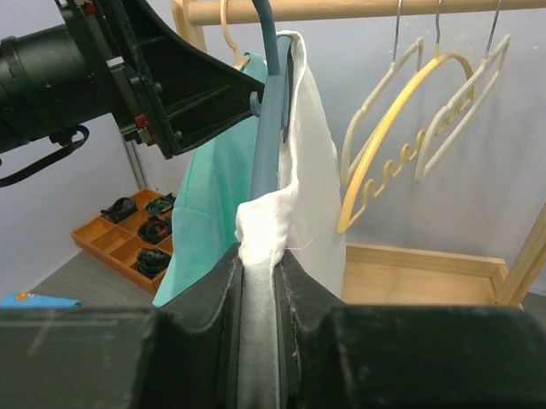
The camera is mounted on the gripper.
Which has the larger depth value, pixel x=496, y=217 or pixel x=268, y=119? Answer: pixel x=496, y=217
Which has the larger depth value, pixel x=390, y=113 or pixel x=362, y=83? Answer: pixel x=362, y=83
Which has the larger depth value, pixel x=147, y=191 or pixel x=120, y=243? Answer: pixel x=147, y=191
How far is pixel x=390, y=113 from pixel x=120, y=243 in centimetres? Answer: 78.4 centimetres
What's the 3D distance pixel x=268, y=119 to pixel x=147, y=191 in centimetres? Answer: 101.4 centimetres
